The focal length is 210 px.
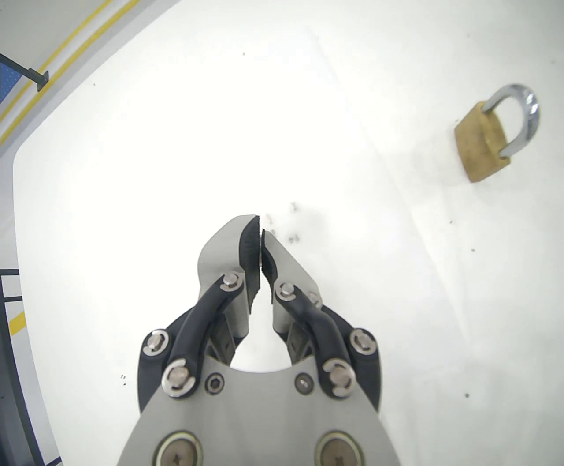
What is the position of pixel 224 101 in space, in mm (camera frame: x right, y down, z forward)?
(-46, -142, 220)

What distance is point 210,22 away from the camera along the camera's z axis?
23.5cm

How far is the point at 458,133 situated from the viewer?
0.152 metres

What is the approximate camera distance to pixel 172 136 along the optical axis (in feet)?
0.771

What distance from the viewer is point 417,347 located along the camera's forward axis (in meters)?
0.149

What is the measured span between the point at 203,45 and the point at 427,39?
23.3cm

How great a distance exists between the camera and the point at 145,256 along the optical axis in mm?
224

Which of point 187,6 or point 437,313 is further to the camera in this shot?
point 187,6

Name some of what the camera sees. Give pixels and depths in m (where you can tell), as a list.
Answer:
- white table (219, 131): 0.218 m
- silver shackle (527, 120)
- brass padlock (480, 147): 0.133 m

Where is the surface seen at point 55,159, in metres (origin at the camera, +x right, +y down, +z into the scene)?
(-0.317, -0.113, 0.293)

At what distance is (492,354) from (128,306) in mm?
324

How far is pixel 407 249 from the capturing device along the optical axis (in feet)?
0.520

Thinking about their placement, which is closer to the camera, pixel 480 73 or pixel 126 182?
pixel 480 73

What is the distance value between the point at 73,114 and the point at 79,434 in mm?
439

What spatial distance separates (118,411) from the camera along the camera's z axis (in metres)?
0.217

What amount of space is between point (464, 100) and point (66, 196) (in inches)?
18.06

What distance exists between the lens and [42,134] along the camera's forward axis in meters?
0.312
